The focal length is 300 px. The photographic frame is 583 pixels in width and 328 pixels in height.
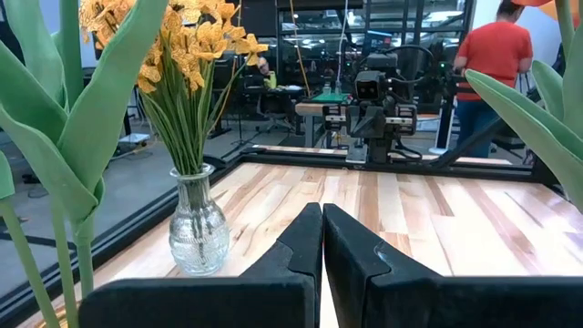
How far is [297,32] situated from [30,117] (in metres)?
5.197

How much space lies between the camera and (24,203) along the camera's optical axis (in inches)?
98.20

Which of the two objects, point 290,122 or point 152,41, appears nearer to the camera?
point 152,41

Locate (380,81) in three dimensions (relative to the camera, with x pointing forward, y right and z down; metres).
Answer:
(0.562, 0.163, -0.163)

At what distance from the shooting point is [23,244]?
0.137m

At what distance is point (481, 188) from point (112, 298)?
2.434ft

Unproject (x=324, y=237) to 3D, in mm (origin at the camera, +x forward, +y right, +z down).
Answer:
(89, 9, 21)

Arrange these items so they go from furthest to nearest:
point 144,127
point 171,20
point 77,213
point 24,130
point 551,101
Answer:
point 144,127
point 171,20
point 551,101
point 77,213
point 24,130

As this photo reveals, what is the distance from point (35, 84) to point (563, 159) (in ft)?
0.677

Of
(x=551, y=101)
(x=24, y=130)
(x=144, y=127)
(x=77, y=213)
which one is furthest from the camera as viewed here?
(x=144, y=127)

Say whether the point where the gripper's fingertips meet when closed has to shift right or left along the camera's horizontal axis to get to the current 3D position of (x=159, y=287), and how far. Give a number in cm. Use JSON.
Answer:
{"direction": "left", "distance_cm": 2.6}

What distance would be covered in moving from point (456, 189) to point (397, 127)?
0.203 metres

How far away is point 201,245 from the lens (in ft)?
1.099

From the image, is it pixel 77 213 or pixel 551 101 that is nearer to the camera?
pixel 77 213

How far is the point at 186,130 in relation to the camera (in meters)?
0.300

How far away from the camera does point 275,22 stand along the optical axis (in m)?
4.854

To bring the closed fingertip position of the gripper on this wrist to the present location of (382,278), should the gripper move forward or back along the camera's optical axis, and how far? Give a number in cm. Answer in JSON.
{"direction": "back", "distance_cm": 5.3}

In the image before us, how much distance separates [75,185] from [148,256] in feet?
1.148

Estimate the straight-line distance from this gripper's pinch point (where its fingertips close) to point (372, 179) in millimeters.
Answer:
608

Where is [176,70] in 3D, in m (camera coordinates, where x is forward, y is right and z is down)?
(0.260, -0.104, -0.085)

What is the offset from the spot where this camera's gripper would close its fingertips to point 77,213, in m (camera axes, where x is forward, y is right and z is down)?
(0.007, -0.096, 0.000)

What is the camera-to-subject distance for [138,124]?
5.012 meters

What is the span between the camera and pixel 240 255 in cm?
41.5

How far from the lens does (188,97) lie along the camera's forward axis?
0.283 meters

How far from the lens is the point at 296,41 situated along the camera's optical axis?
4815mm

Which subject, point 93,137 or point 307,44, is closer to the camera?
point 93,137

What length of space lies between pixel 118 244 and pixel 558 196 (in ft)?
2.669
